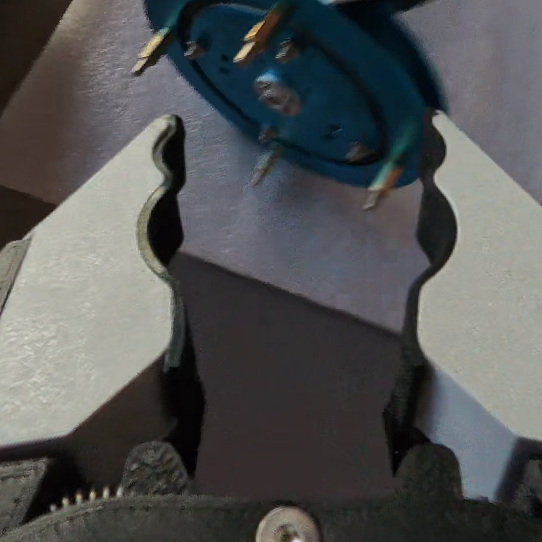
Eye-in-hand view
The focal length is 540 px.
Question: the spot at pixel (86, 194) vs the spot at pixel (115, 0), which is further away
Answer: spot at pixel (115, 0)

Question: the spot at pixel (462, 419) vs the spot at pixel (541, 46), which is further away
Answer: spot at pixel (541, 46)

Question: the spot at pixel (437, 94) vs the spot at pixel (453, 87), which is further away
Answer: spot at pixel (453, 87)

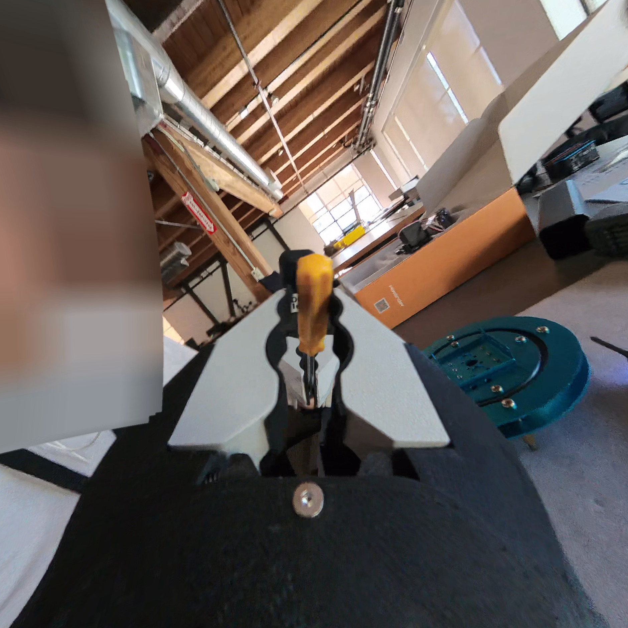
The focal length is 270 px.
Question: the spot at pixel (253, 450) vs the spot at pixel (556, 1), which is further away
Answer: spot at pixel (556, 1)

Question: the spot at pixel (268, 311) vs the spot at pixel (274, 42), which is further away
Answer: spot at pixel (274, 42)

Question: the spot at pixel (594, 209) vs the spot at pixel (316, 37), which is further away
Answer: spot at pixel (316, 37)

